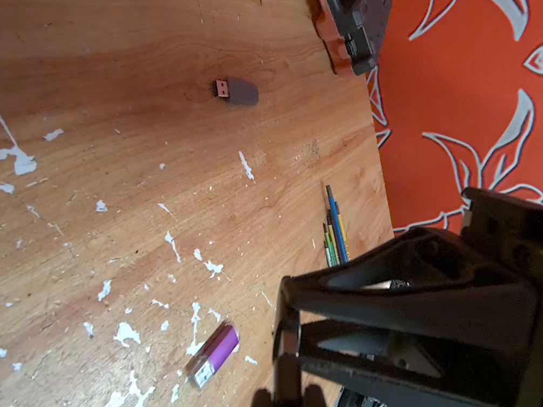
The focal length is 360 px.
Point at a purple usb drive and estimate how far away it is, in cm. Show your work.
Location: (222, 344)
Edge pixels: (190, 378), (235, 330)
Apparent size = √((235 - 190)² + (378 - 330)²) = 66 px
True size ≈ 4.6 cm
Distance from the camera = focal length · true size / apparent size = 360 · 4.6 / 66 = 25.1 cm
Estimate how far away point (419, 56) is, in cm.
65.7
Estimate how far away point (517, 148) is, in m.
0.630
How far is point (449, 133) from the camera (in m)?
0.674
